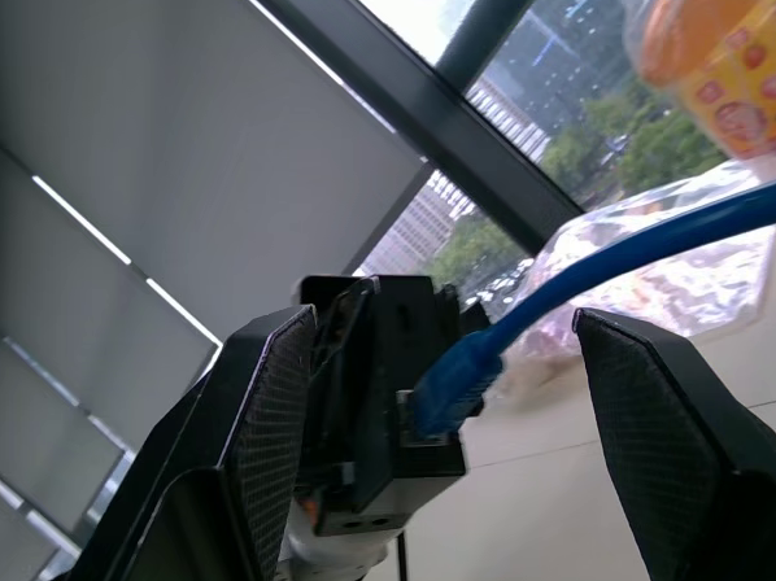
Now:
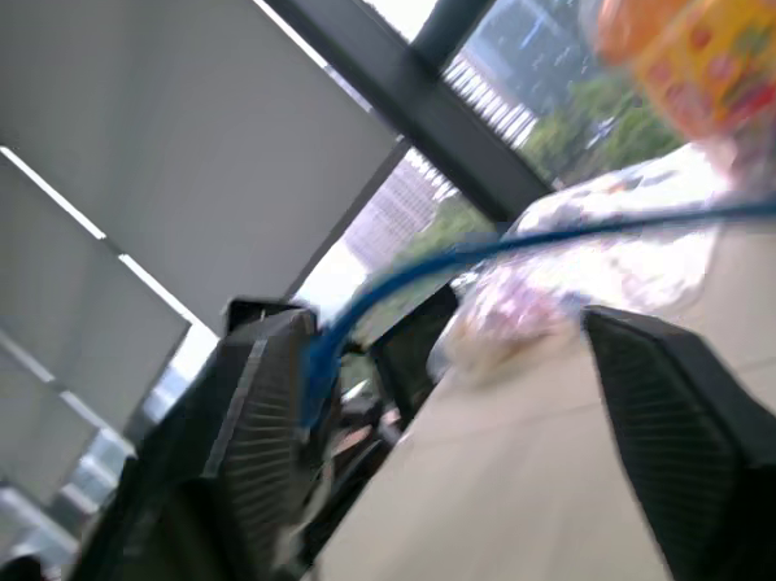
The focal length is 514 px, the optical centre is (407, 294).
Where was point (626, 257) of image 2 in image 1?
[673, 275]
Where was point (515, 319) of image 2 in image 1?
[558, 340]
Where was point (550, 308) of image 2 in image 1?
hidden
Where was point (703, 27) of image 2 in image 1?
[758, 46]
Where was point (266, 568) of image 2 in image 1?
on the gripper
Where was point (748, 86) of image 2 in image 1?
out of view
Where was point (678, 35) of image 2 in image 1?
[729, 55]
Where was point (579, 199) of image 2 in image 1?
[615, 217]
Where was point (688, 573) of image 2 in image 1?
on the gripper
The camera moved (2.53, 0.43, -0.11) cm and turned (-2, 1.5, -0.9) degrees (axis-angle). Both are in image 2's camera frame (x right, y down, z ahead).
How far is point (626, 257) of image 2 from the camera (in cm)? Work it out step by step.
Match in image 1: (673, 275)
Lens distortion: small
Corrected for the turn = (673, 275) rotated by (2, -1.5, 0.9) degrees = (657, 261)
Disparity in x = 657 - 626 = 31 px
Pixels from centre = 657 - 407 = 250 px
Depth = (focal length · move right - pixels from centre · move ahead) / disparity = (514 · 2.53 - 250 · (-0.11)) / 31 = (1300.42 - (-27.5)) / 31 = 1327.92 / 31 = 42.8 cm
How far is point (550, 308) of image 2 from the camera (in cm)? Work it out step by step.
Match in image 1: hidden, so can't triangulate
Depth ≈ 47.4 cm
